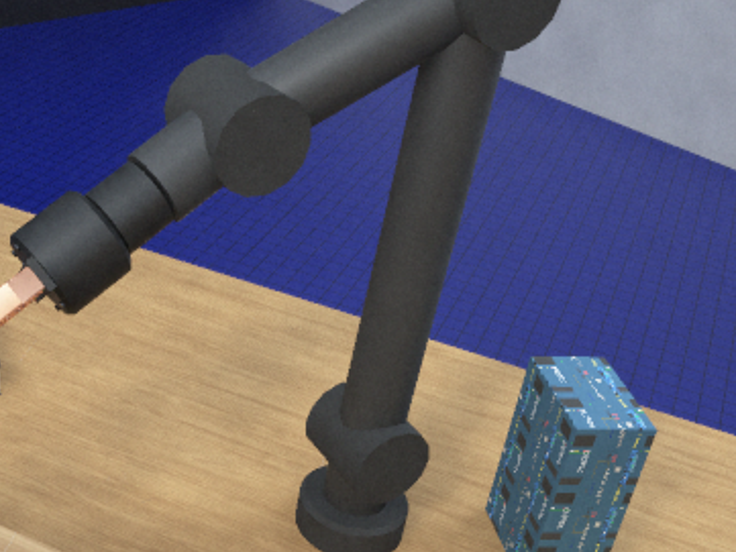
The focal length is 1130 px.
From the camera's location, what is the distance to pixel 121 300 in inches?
47.49

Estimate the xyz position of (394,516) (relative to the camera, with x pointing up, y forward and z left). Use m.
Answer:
(-0.195, 0.925, -0.021)

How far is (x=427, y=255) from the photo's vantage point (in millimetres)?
806

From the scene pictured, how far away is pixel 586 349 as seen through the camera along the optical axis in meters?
2.937

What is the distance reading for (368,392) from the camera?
2.828ft

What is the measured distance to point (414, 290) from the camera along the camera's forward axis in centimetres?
81.9

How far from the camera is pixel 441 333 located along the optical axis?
289.1 cm

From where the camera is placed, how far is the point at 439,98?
29.75 inches

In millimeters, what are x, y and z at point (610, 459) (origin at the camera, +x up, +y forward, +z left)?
(-137, 875, -177)

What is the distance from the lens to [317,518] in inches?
35.81

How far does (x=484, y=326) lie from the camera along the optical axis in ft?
9.684
